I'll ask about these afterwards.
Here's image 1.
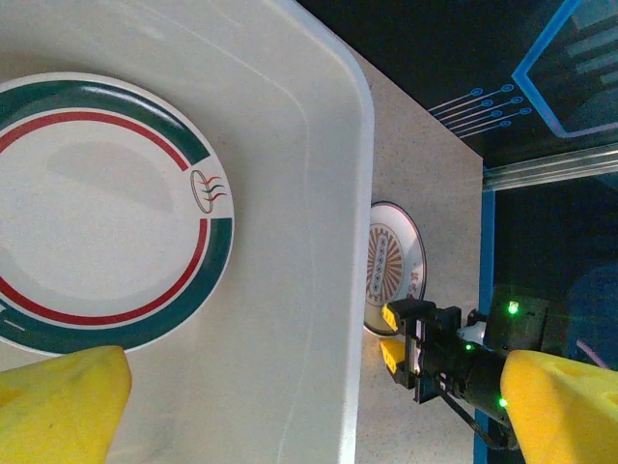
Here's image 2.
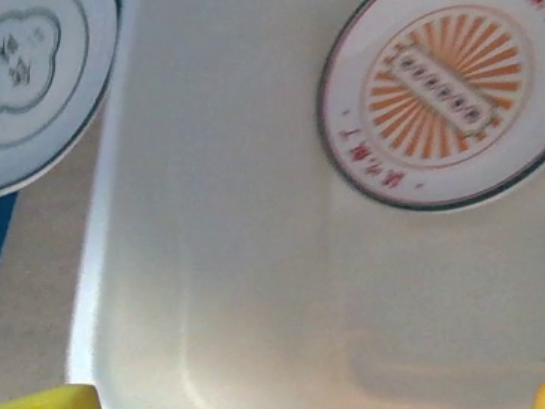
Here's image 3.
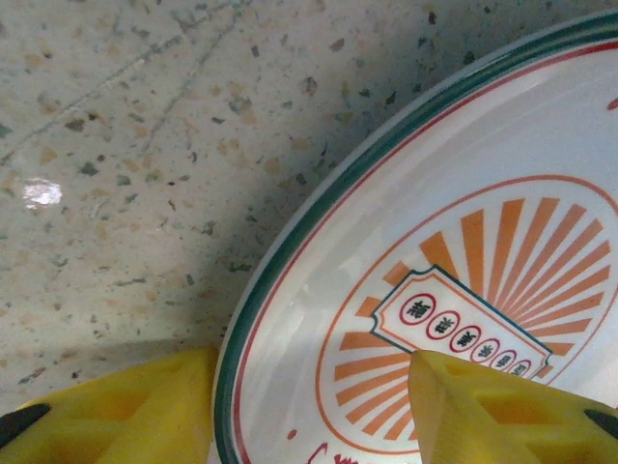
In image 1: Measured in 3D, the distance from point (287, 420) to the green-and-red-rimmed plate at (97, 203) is 19.2 cm.
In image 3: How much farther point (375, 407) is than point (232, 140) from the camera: 4.7 cm.
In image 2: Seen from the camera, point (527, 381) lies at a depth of 29.3 cm.
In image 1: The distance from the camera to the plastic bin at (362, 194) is 23.3 cm.
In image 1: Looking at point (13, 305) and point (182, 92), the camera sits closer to point (13, 305).
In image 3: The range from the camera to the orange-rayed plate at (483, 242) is 9.7 cm.
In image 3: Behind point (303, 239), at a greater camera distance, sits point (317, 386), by 2.9 cm.
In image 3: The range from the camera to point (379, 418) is 12.5 cm.
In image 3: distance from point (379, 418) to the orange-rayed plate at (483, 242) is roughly 6.9 cm
